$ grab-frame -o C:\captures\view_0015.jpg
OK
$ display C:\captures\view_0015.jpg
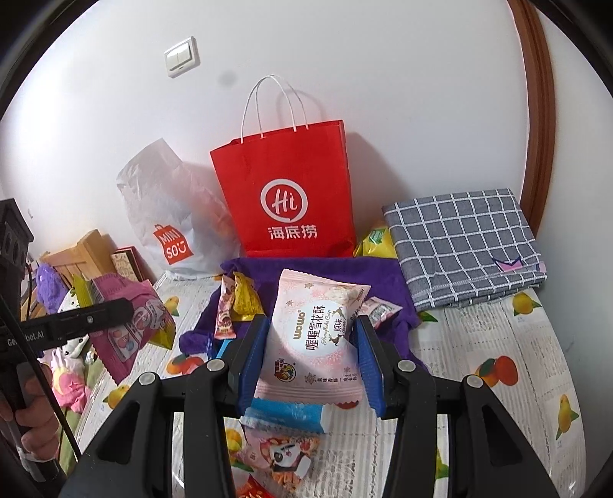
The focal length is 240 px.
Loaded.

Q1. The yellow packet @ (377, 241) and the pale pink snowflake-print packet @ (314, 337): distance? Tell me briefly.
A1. Roughly 36.7 centimeters in a straight line.

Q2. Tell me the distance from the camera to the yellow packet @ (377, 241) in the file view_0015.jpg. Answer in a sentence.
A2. That's 44.0 centimeters.

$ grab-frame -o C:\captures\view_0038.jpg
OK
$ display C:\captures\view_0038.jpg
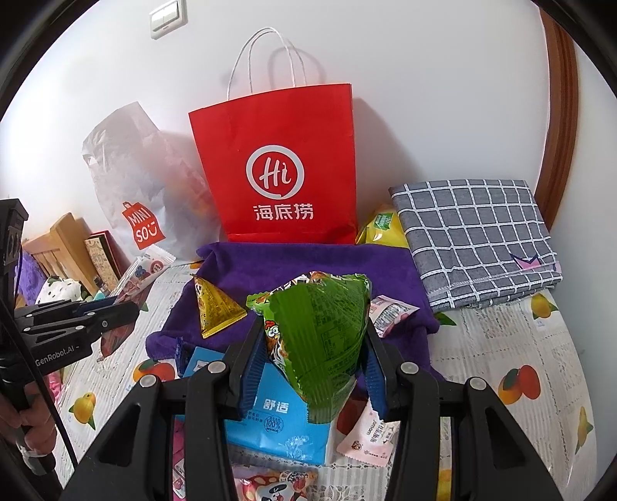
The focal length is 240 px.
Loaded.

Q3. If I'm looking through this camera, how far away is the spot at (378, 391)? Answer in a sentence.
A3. The spot at (378, 391) sits about 7.3 centimeters away.

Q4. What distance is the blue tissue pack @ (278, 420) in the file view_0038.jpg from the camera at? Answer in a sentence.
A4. It's about 16.3 centimeters away.

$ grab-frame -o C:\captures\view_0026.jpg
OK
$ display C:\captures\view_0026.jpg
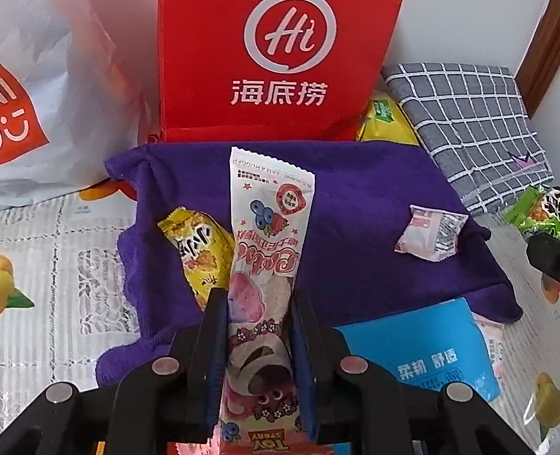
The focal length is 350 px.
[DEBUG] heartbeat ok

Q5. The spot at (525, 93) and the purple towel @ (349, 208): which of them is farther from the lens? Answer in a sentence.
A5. That's the spot at (525, 93).

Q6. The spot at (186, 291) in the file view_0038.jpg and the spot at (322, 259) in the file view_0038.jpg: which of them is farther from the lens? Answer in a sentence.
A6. The spot at (322, 259) in the file view_0038.jpg is further away.

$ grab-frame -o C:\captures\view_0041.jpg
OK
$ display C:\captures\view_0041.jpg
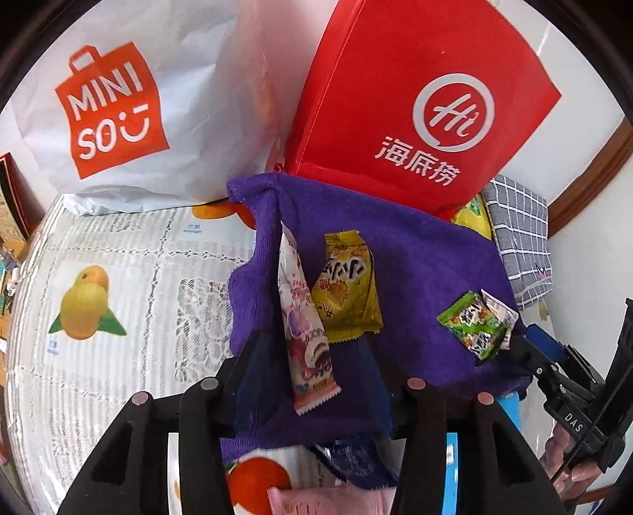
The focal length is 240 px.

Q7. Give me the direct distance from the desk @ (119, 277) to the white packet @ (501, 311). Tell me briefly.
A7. 40.0 centimeters

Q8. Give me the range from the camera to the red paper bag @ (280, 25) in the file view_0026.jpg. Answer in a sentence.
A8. It's roughly 26.3 centimeters from the lens.

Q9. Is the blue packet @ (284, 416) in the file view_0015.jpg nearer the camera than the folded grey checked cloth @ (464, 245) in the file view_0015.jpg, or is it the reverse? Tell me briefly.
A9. The blue packet, I think.

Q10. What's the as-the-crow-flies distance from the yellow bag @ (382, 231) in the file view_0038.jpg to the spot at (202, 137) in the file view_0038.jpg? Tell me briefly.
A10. 31.2 centimeters or so.

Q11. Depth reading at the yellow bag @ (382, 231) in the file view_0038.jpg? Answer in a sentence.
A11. That's 36.9 centimeters.

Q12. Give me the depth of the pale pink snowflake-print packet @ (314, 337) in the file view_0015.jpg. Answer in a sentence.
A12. The pale pink snowflake-print packet @ (314, 337) in the file view_0015.jpg sits about 10.2 centimeters away.

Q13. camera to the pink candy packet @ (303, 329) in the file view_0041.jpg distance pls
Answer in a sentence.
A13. It's 15.1 centimeters away.

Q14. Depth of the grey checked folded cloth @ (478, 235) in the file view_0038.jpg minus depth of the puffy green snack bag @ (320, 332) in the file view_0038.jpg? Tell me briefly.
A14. About 25.2 centimeters.

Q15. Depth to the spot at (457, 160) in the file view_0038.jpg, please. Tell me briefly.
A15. Depth: 37.0 centimeters.

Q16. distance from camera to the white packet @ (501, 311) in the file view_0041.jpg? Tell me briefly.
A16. 23.2 centimeters from the camera.

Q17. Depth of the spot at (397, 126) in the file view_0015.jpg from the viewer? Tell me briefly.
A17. About 39.5 centimeters from the camera.

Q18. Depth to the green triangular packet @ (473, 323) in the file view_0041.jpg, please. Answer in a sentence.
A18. That's 20.8 centimeters.

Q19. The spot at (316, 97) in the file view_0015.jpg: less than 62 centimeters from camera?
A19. Yep

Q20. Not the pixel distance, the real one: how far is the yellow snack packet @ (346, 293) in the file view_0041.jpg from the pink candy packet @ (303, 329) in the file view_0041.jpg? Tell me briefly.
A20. Roughly 3.6 centimeters.

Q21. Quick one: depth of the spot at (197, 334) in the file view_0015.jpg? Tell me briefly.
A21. Estimated at 33.8 centimeters.

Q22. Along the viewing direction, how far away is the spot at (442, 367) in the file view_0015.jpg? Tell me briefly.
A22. Depth: 26.8 centimeters.

